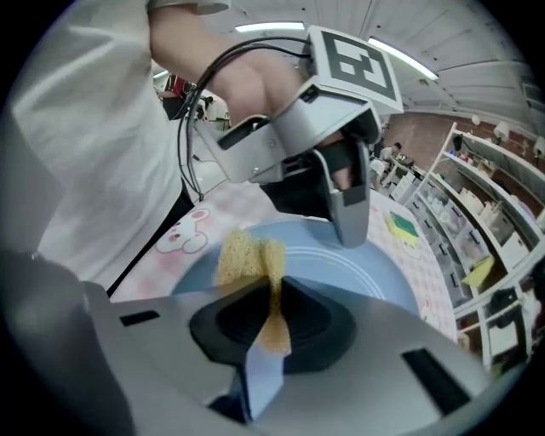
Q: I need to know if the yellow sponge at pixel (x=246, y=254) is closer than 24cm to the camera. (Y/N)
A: Y
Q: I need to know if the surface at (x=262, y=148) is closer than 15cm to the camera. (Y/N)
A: Y
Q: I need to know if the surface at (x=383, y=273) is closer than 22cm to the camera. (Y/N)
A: Y
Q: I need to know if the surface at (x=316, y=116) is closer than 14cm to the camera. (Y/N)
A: Y
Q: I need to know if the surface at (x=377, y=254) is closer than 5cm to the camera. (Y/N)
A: N
